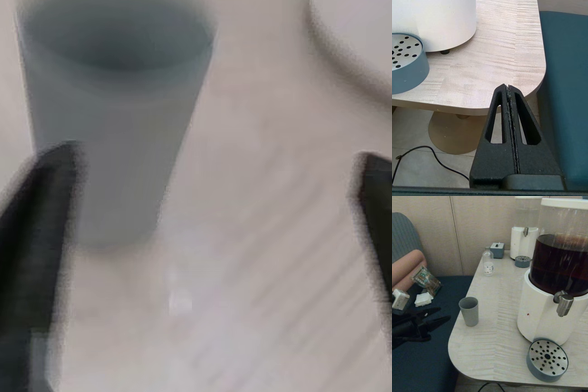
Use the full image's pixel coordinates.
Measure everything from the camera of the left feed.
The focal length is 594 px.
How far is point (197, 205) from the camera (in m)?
0.32
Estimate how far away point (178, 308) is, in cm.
27.4
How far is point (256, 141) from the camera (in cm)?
35.9
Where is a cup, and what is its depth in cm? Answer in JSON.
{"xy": [116, 97], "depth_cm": 20.5}
